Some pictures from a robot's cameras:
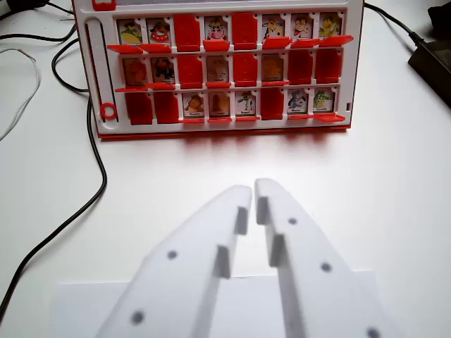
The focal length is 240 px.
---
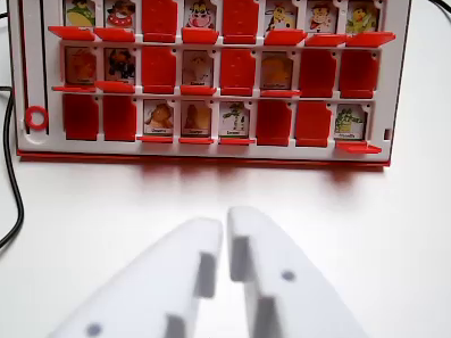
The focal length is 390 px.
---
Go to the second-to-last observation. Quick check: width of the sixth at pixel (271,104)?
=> 2.6 cm.
